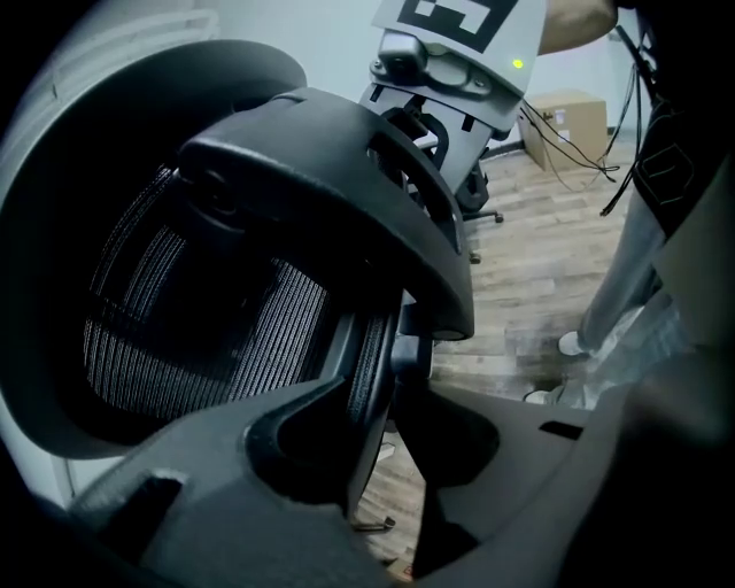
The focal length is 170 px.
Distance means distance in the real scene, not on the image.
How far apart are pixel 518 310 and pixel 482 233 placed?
24.74 inches

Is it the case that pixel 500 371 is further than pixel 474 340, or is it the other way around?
pixel 474 340

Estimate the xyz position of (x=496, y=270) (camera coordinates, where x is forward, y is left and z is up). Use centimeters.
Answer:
(93.2, -80.8, 13.5)

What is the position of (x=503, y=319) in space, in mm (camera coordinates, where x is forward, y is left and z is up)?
(793, -738, -151)

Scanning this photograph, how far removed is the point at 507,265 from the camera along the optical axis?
2.943 ft

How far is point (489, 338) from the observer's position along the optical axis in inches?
31.48

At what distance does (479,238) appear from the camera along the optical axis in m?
1.101

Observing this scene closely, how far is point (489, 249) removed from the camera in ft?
3.335

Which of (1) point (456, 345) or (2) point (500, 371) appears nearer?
(2) point (500, 371)

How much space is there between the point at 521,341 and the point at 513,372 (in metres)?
0.160

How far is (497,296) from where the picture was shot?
0.865 metres

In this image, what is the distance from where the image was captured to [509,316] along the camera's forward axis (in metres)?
0.778

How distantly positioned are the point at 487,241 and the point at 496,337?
67.2cm

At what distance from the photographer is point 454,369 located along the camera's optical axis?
841 mm

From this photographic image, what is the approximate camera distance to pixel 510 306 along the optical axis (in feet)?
2.610

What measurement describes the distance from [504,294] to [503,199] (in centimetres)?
86.4

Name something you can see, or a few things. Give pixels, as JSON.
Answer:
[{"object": "backrest", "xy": [264, 287]}]
